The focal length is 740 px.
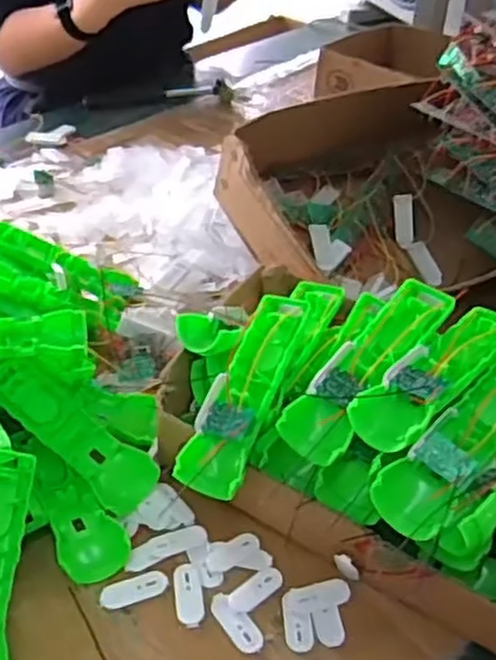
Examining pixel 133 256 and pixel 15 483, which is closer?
pixel 15 483

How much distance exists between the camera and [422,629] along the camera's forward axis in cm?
52.0

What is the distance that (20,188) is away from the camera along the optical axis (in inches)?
38.89

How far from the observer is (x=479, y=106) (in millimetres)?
757

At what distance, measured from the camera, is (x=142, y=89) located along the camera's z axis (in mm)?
1239

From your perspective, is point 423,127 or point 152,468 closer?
point 152,468

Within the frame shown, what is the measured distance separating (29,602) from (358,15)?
1324 millimetres

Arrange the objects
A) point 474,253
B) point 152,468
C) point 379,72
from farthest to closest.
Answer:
1. point 379,72
2. point 474,253
3. point 152,468

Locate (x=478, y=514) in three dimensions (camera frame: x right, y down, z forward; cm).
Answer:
(14.0, 11.2, 44.1)

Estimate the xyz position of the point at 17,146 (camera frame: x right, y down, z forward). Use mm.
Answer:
(-329, -257, 1078)

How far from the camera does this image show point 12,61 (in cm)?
111.8

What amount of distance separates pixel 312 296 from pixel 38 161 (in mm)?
572

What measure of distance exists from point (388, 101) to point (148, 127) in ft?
1.469

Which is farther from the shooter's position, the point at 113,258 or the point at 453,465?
the point at 113,258

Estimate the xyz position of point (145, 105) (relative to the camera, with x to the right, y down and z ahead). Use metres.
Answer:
(-0.164, -0.357, 1.223)

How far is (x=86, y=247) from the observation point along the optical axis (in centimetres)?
87.5

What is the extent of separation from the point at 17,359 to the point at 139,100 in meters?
0.723

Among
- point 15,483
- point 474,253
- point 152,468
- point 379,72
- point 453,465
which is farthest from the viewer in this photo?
point 379,72

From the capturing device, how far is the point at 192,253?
0.853 meters

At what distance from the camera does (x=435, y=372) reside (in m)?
0.507

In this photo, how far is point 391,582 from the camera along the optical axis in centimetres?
54.1

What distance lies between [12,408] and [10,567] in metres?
0.143

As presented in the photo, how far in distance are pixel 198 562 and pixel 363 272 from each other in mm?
383
